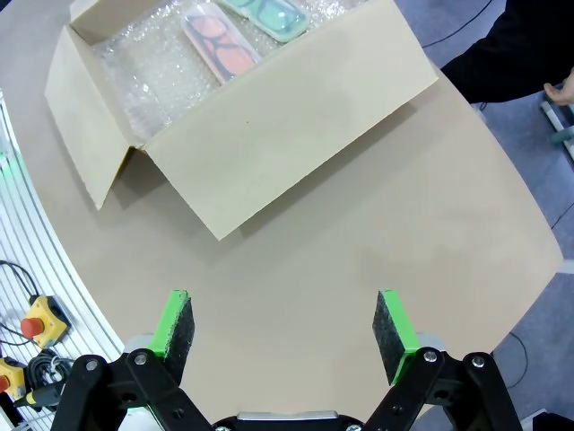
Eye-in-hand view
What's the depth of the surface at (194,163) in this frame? Maybe 32.2 centimetres.
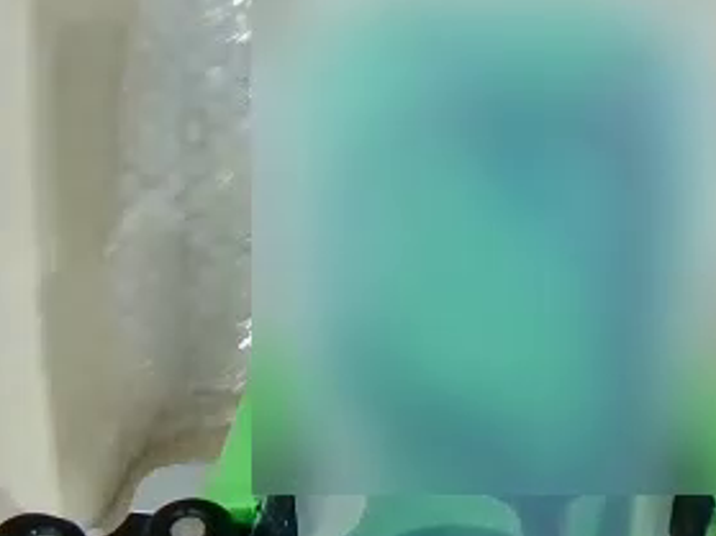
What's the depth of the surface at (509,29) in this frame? Maybe 10.5 centimetres.
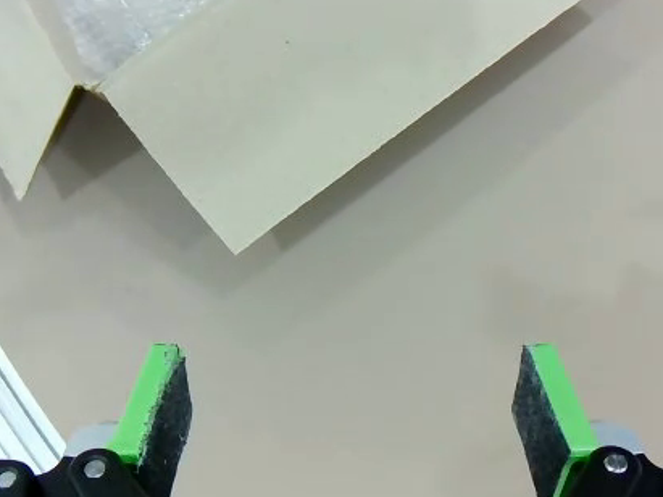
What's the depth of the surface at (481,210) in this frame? Maybe 39.4 centimetres.
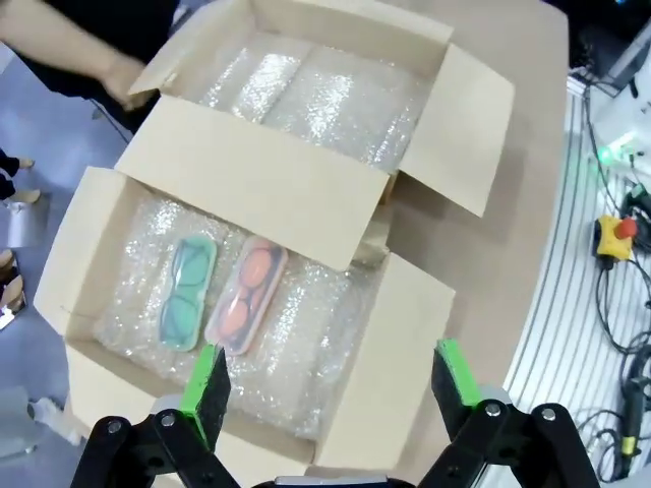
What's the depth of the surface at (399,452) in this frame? Maybe 39.2 centimetres.
